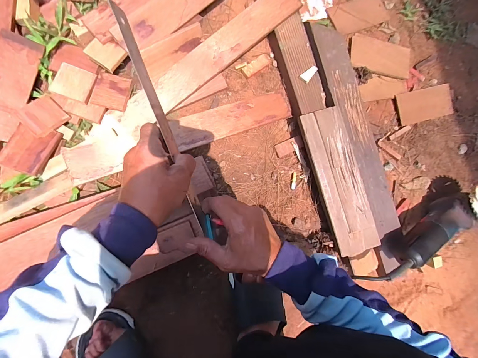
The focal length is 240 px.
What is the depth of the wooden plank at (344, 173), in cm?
50.6
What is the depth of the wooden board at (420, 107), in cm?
61.3
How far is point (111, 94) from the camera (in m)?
0.461
